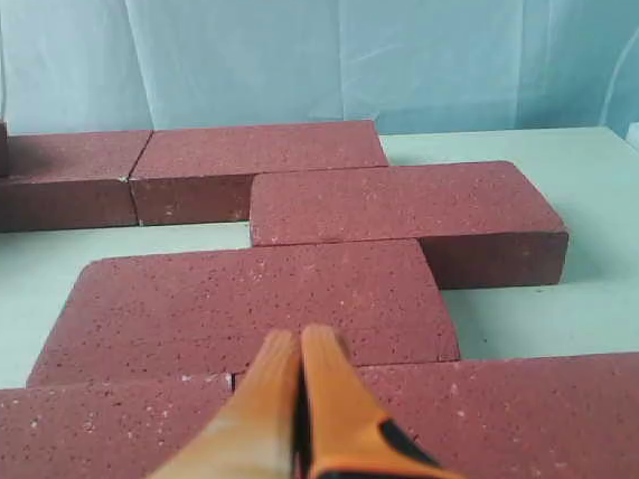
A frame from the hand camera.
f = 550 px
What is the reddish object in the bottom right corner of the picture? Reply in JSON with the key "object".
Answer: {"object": "brick"}
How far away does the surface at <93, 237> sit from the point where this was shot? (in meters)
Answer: 0.505 meters
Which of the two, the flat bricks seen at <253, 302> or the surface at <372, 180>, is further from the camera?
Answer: the surface at <372, 180>
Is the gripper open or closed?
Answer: Closed, or nearly so
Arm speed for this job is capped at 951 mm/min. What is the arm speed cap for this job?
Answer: 951 mm/min
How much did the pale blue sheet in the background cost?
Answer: The photo can't show that.
